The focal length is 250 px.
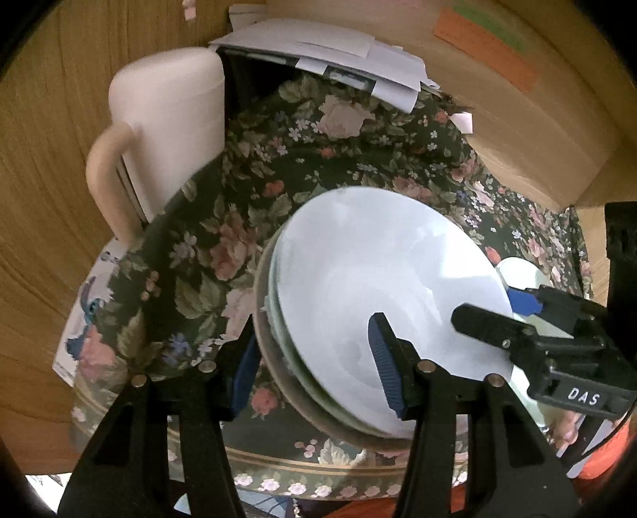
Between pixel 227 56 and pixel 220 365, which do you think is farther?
pixel 227 56

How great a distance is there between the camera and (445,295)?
15.3 centimetres

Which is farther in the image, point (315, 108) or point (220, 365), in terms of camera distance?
point (315, 108)

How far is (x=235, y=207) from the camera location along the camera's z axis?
20.5cm

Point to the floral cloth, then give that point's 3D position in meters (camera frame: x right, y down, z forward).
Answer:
[222, 238], at (-0.076, -0.014, 0.183)

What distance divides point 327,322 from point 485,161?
46.6 centimetres

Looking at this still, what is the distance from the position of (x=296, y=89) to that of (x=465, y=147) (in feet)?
0.843

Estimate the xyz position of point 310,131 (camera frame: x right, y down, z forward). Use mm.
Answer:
(-9, -140, 249)

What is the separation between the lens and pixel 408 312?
152 mm

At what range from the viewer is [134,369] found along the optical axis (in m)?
0.105

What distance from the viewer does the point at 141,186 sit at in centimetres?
13.2

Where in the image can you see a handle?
(102, 170)

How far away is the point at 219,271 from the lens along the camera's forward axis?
0.616 ft

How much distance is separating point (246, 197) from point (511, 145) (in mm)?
487

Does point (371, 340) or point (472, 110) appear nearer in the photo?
point (371, 340)

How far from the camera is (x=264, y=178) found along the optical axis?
238 mm

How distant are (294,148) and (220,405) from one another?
0.266 metres

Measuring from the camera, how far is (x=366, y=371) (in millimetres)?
121

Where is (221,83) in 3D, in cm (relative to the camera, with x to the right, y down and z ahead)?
(-6.2, -11.0, 11.8)
